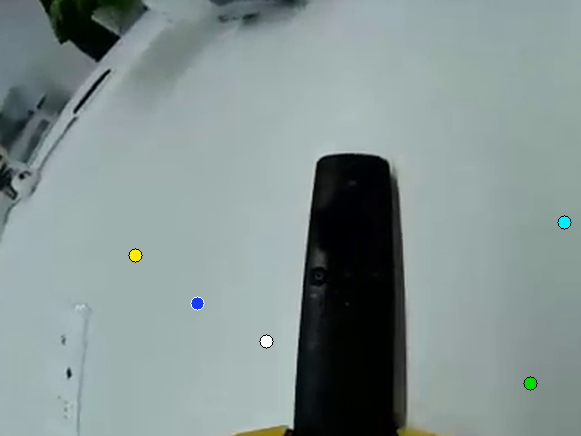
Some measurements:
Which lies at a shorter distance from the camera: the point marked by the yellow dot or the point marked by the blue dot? The point marked by the blue dot, I think.
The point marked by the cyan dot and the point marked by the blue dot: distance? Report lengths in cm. Estimated: 21.0 cm.
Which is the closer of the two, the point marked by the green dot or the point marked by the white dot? The point marked by the green dot, by the look of it.
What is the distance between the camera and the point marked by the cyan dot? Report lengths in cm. Close to 12.2 cm.
